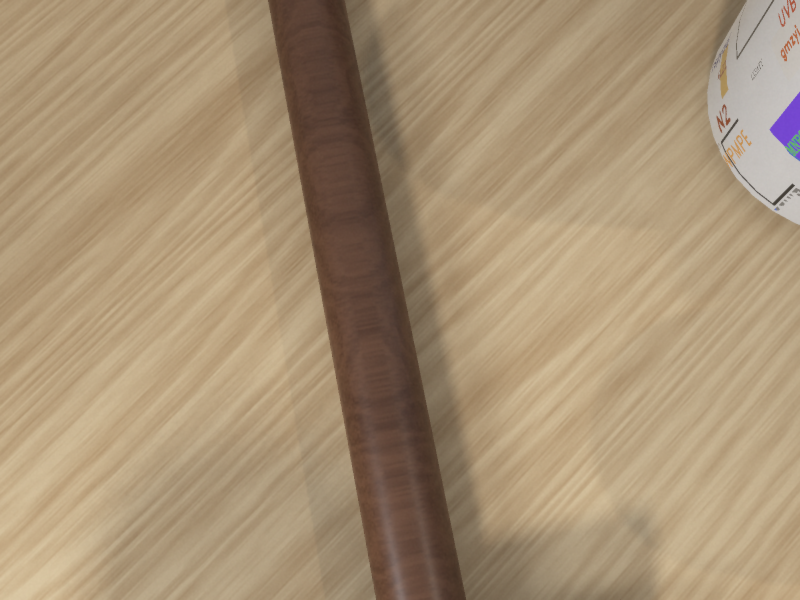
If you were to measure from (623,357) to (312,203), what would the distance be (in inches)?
4.24

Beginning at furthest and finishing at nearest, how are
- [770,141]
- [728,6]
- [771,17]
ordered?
[728,6] > [770,141] > [771,17]

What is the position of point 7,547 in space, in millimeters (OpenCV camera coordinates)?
(-119, 75, 297)

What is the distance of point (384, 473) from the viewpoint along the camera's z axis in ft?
0.900

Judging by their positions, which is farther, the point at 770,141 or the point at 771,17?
the point at 770,141

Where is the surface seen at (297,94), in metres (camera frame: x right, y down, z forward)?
(-0.032, -0.064, 0.307)

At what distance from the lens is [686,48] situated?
332 mm

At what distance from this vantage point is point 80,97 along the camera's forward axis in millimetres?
334

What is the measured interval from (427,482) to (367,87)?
137mm

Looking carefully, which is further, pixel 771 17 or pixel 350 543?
pixel 350 543

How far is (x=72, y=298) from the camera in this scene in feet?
1.036

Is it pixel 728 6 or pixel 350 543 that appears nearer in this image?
pixel 350 543

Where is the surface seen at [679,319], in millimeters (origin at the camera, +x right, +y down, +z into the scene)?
(88, 6, 309)

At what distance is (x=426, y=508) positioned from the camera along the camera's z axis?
0.273 metres

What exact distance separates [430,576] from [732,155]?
0.525 feet

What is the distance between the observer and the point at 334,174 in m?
0.297

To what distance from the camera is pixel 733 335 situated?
0.307m

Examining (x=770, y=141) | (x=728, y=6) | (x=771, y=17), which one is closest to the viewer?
(x=771, y=17)

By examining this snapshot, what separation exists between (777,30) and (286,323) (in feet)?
0.543

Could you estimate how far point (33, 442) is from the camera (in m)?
0.305

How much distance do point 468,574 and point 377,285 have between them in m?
0.090

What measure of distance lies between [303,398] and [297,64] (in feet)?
0.344

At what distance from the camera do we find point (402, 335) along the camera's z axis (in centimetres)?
28.8
